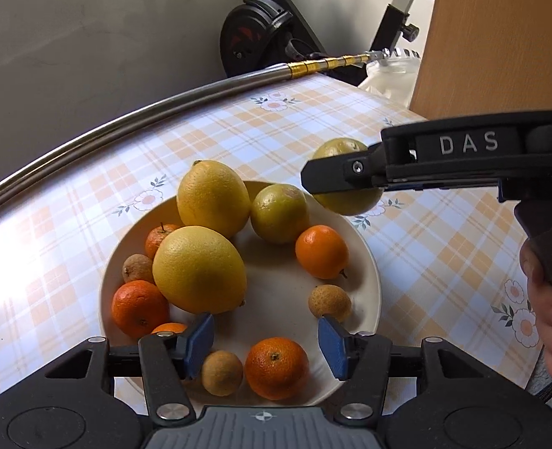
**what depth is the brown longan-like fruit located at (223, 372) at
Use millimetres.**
152

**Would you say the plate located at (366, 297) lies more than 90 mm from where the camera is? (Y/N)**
Y

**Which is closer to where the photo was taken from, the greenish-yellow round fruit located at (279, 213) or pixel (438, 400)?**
pixel (438, 400)

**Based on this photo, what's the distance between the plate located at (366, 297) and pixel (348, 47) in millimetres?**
1256

